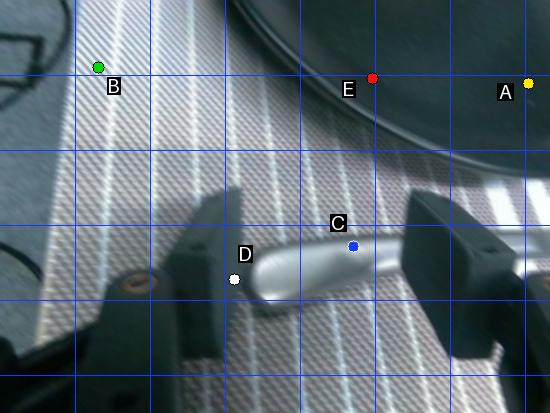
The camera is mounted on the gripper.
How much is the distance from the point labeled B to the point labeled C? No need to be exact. 4 inches
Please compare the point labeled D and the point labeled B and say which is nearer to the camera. the point labeled D
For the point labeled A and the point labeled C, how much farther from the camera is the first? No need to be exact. 2 inches
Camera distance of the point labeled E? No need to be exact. 6 inches
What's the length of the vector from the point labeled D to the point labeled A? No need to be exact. 7 inches
